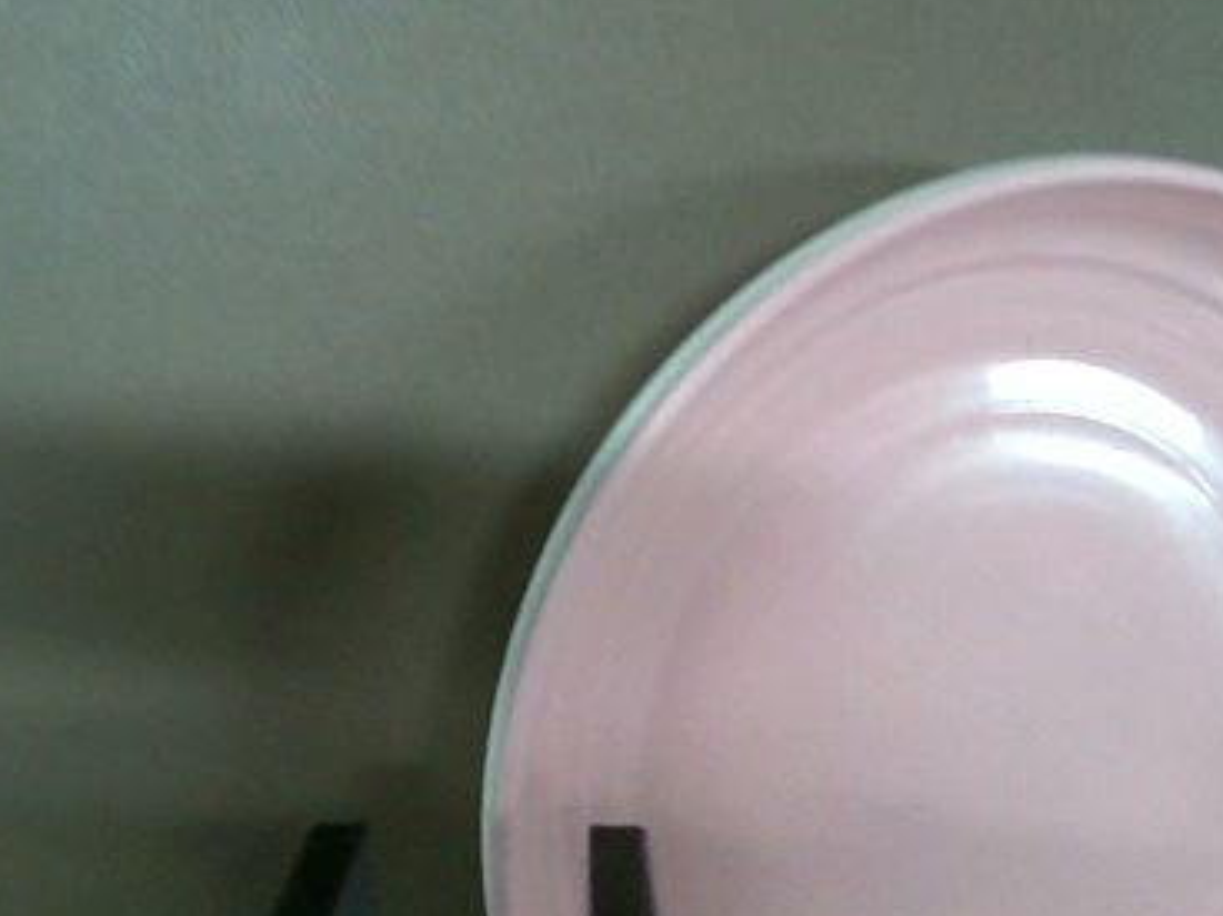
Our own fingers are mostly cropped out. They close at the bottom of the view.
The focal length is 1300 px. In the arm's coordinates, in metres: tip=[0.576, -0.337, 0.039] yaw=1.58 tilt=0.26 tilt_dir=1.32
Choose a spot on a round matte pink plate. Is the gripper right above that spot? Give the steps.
Round matte pink plate: at (1048, 617)
Spot straight below the gripper: (421, 758)
Error right in the picture ≈ 0.109 m
Error up in the picture ≈ 0.015 m
Picture right, in the arm's axes = (cos(yaw), sin(yaw)) = (cos(1.58), sin(1.58)) = (-0.009, 1.000)
Picture up, in the arm's axes = (-sin(yaw), cos(yaw)) = (-1.000, -0.009)
Move = error right × picture right + error up × picture up = 0.109 × (-0.009, 1.000) + 0.015 × (-1.000, -0.009) = (-0.016, 0.109) m
New position = tip + move = (0.576, -0.337) + (-0.016, 0.109) = (0.560, -0.228) m
Distance to move = √((-0.016)² + 0.109²) = 0.110 m
Lined up (within 0.02 m)? 0.110 ≥ 0.02, so no
